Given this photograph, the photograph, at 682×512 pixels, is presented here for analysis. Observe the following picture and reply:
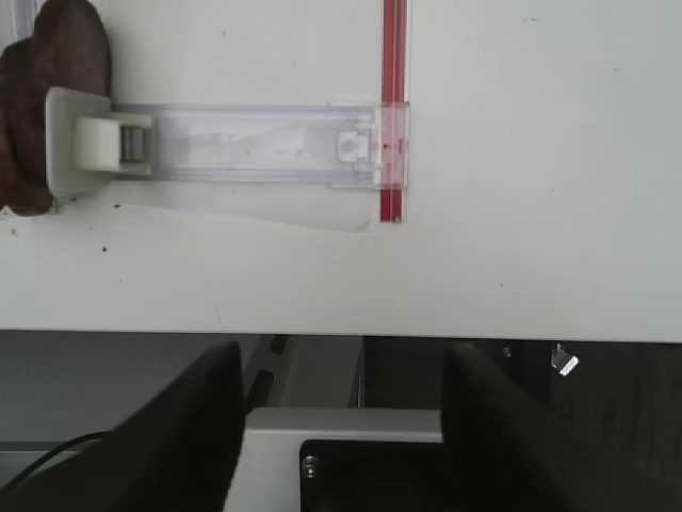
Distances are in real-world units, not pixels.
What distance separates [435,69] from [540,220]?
3.32 inches

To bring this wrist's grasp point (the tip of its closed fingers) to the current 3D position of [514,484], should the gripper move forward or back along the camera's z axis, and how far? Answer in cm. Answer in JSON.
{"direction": "back", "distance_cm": 4.3}

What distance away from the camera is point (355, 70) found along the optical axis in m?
0.234

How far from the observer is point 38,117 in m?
0.190

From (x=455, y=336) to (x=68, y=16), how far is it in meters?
0.214

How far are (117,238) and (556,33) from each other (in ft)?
0.726

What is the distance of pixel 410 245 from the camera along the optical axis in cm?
24.7

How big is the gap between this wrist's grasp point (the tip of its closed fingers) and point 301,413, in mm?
145

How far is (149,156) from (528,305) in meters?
0.190

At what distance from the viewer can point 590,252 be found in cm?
24.5

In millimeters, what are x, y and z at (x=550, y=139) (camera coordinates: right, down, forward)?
(93, -45, 236)

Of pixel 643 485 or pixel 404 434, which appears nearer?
pixel 643 485

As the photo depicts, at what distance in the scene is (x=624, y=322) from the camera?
0.251 m

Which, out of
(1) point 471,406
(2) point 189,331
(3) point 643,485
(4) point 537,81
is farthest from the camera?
(2) point 189,331

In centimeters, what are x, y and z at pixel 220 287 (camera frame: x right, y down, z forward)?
(-6.0, 2.3, 25.4)

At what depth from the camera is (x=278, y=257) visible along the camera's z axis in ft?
0.821

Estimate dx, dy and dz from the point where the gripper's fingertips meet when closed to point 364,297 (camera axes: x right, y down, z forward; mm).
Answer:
(10, -5, 133)

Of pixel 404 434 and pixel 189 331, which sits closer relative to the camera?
pixel 404 434

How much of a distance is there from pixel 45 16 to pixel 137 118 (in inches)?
2.09

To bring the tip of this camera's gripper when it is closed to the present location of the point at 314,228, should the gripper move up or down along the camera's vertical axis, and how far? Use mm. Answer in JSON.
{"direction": "up", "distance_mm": 38}

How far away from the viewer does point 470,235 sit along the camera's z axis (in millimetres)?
245

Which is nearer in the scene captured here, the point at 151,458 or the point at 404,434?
the point at 151,458

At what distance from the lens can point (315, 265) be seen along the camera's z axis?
250mm

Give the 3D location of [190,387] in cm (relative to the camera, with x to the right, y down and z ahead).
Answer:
(-2.8, 2.7, 9.5)

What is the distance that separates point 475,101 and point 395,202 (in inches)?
2.25

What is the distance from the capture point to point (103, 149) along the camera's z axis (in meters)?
0.198

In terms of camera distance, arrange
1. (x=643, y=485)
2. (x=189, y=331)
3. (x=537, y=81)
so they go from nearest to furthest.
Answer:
1. (x=643, y=485)
2. (x=537, y=81)
3. (x=189, y=331)
